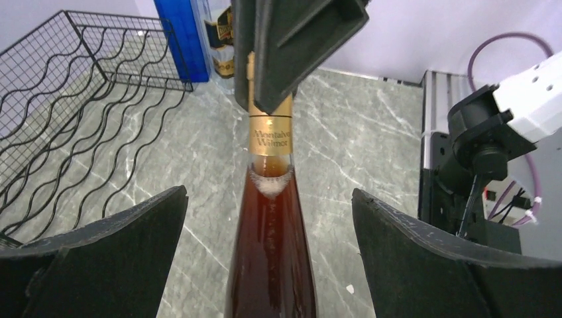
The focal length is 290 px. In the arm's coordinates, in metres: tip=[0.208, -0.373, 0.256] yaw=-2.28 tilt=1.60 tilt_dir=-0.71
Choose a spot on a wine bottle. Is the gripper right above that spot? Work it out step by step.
Wine bottle: pixel (270, 288)
Going straight down, the gripper lands at: (271, 228)
Error right in the picture ≈ -0.001 m
Error up in the picture ≈ -0.028 m
Picture right, in the arm's axes = (cos(yaw), sin(yaw)) = (cos(-2.28), sin(-2.28)) = (-0.651, -0.759)
Picture up, in the arm's axes = (-sin(yaw), cos(yaw)) = (0.759, -0.651)
Move = error right × picture right + error up × picture up = -0.001 × (-0.651, -0.759) + (-0.028) × (0.759, -0.651) = (-0.021, 0.019) m
Goal = tip + move = (0.208, -0.373) + (-0.021, 0.019) = (0.187, -0.354) m
Distance to move = √((-0.021)² + 0.019²) = 0.028 m
Lined up (within 0.02 m)? 0.028 ≥ 0.02, so no
